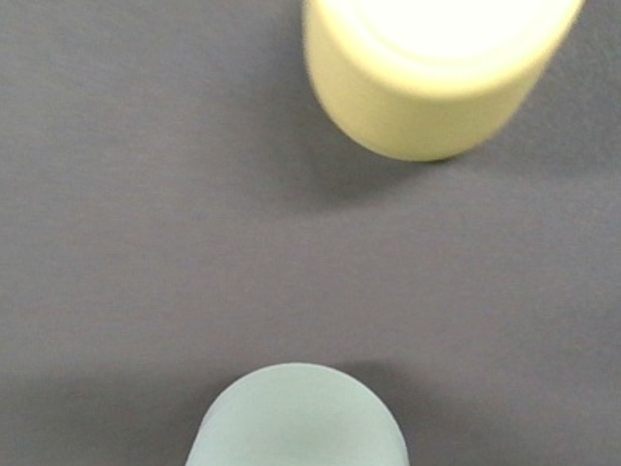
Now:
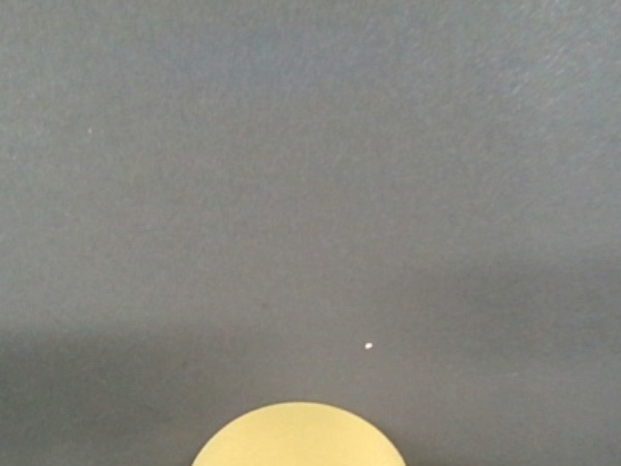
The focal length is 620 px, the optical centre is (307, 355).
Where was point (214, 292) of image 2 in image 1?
out of view
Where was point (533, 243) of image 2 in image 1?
out of view
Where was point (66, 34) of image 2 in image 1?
out of view
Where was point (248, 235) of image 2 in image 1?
out of view
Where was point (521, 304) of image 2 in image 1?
out of view
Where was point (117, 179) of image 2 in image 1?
out of view
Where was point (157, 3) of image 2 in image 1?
out of view
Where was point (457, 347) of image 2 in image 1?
out of view
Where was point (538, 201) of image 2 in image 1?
out of view
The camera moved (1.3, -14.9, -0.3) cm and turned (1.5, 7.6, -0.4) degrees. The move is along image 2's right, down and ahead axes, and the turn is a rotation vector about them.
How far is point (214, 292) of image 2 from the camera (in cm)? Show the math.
Same point in image 1: out of view, so can't triangulate
Estimated depth ≈ 18.8 cm
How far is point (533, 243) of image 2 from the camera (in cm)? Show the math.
Same point in image 1: out of view, so can't triangulate
Estimated depth ≈ 18.9 cm
